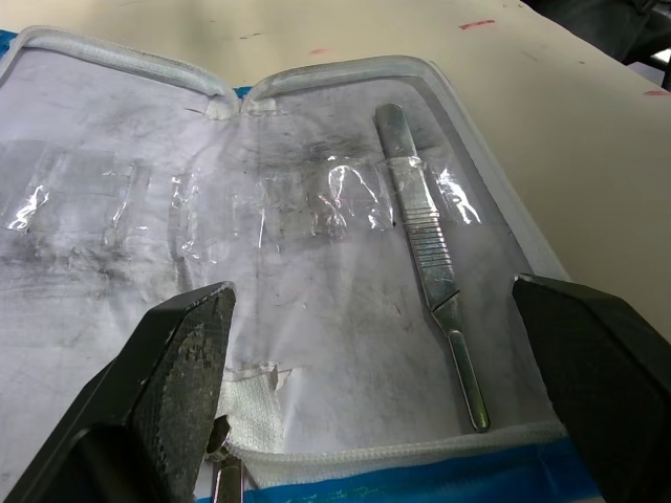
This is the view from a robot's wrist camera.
Question: the depth at the spot at pixel x=173, y=402? Answer in centimetres.
Answer: 6.5 cm.

Question: Do you think the spot at pixel x=174, y=163 or the spot at pixel x=345, y=315 is closer to the camera?
Answer: The spot at pixel x=345, y=315.

Question: How far does the spot at pixel x=349, y=261 lie from the point of view of this shot? Answer in centimetres.
Answer: 11.0 cm.

Question: camera to the spot at pixel x=445, y=104 distance pls
Answer in centimetres.
Answer: 14.7 cm.

Question: Tell me which of the spot at pixel x=235, y=236 and the spot at pixel x=453, y=29 sits nearer to the lens.
Answer: The spot at pixel x=235, y=236.

